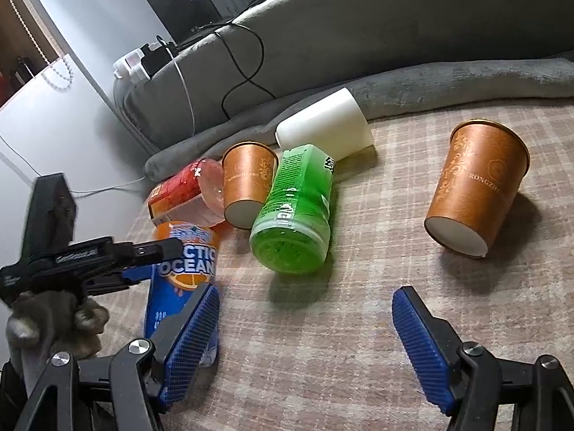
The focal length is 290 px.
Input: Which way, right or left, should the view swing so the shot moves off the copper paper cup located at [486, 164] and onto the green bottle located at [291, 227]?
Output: left
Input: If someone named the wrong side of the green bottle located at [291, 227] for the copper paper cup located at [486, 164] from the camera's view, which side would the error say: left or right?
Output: left
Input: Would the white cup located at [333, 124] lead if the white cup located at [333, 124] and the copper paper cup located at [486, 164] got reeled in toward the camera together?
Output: no
